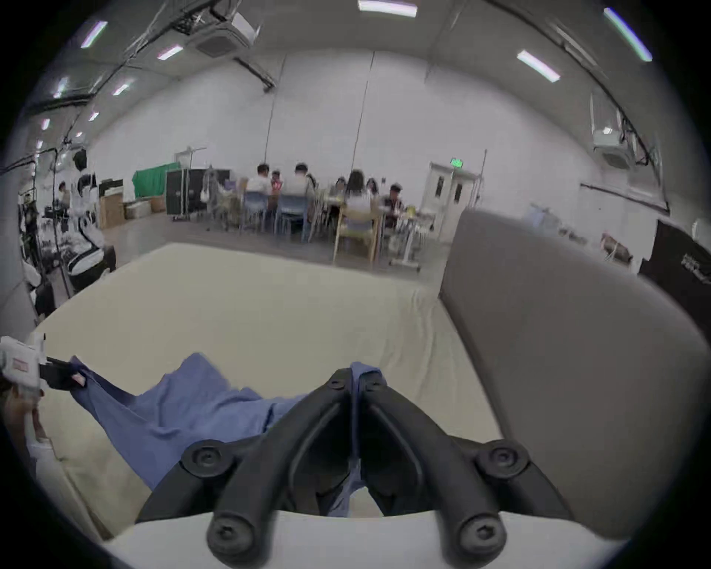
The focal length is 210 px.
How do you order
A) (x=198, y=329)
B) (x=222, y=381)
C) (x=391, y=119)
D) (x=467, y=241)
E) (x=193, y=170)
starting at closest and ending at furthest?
1. (x=222, y=381)
2. (x=198, y=329)
3. (x=467, y=241)
4. (x=193, y=170)
5. (x=391, y=119)

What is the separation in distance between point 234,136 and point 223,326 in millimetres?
6960

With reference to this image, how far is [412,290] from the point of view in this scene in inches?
46.18

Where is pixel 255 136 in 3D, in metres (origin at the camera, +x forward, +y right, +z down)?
(4.726, -2.908, -4.328)

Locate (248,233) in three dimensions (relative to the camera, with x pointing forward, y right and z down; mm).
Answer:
(3532, -1989, -964)

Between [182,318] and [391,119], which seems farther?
[391,119]

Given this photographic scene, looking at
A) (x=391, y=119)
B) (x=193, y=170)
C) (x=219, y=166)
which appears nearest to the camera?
(x=193, y=170)

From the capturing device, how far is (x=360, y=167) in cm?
507.5

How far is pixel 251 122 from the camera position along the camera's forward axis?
14.831 feet

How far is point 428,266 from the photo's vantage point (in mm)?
3465

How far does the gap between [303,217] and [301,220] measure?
0.444 meters

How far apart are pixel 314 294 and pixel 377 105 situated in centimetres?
591.6

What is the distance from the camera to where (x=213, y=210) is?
10.621 ft

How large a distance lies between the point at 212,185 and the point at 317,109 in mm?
3668

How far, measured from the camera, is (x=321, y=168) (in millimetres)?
5119

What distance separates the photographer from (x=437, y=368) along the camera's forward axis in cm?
64.1

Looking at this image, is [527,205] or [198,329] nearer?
[198,329]

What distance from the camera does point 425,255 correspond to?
4125 mm

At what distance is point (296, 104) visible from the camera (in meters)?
4.320

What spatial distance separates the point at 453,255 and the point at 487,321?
50.5 centimetres

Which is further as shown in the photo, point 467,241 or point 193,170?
point 193,170

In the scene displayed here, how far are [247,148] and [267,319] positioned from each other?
257.42 inches

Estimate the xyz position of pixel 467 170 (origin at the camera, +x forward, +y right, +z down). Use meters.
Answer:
(4.843, 3.167, -3.214)
